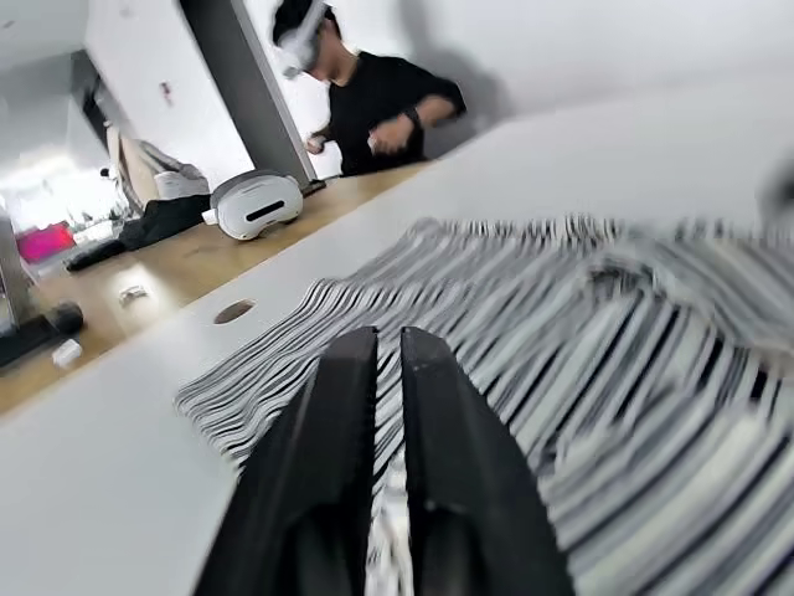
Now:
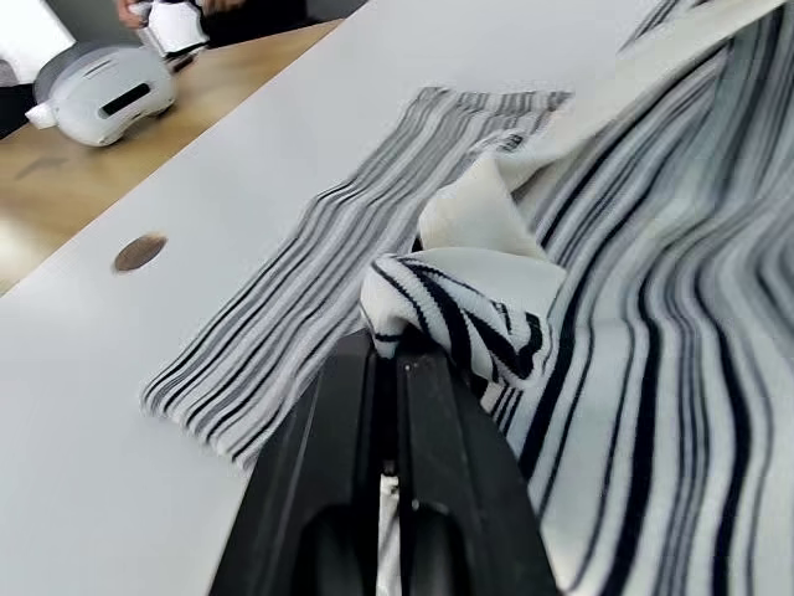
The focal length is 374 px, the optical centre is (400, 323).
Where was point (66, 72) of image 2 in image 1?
[232, 190]
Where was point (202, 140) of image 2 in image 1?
[306, 241]
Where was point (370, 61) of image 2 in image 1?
[440, 191]
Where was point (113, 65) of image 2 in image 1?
[263, 187]
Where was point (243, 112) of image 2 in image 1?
[340, 223]
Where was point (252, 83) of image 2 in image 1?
[355, 204]
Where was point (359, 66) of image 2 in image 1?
[431, 194]
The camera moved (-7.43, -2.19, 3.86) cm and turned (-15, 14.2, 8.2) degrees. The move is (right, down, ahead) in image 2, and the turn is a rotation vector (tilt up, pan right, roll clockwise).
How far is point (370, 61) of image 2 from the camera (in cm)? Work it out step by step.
Same point in image 1: (440, 191)
Lens distortion: small
Corrected for the turn = (440, 191) rotated by (15, -14.2, -8.2) degrees = (315, 66)
Shift in x = 315 - 370 = -55 px
Pixels from centre = 315 - 400 = -85 px
Depth = (focal length * move right - pixels from centre * move ahead) / shift = (374 * (-7.43) - (-85) * 3.86) / (-55) = (-2778.82 - (-328.1)) / (-55) = -2450.72 / (-55) = 44.6 cm
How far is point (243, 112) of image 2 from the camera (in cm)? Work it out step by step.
Same point in image 1: (340, 223)
Lens distortion: small
Corrected for the turn = (340, 223) rotated by (15, -14.2, -8.2) degrees = (200, 112)
Shift in x = 200 - 243 = -43 px
Pixels from centre = 200 - 400 = -200 px
Depth = (focal length * move right - pixels from centre * move ahead) / shift = (374 * (-7.43) - (-200) * 3.86) / (-43) = (-2778.82 - (-772)) / (-43) = -2006.82 / (-43) = 46.7 cm
